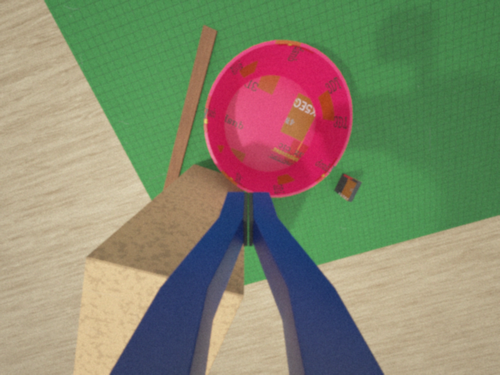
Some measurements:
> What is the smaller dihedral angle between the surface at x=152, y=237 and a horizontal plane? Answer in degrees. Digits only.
90
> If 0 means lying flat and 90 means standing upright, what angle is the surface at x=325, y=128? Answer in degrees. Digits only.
76
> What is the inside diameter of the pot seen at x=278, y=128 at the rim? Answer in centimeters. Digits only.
18.0
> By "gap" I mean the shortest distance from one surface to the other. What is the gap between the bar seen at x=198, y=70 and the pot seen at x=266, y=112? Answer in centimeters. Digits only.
3.9
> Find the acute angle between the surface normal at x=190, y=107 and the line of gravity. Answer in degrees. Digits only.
0
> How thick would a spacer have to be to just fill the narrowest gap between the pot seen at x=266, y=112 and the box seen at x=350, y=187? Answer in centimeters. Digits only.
6.5
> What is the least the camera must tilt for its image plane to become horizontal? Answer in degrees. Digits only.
19
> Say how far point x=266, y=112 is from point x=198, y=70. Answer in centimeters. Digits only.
11.7
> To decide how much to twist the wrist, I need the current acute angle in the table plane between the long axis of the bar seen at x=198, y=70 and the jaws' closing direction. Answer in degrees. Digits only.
70
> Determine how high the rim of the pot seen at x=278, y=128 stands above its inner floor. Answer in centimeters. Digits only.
7.8
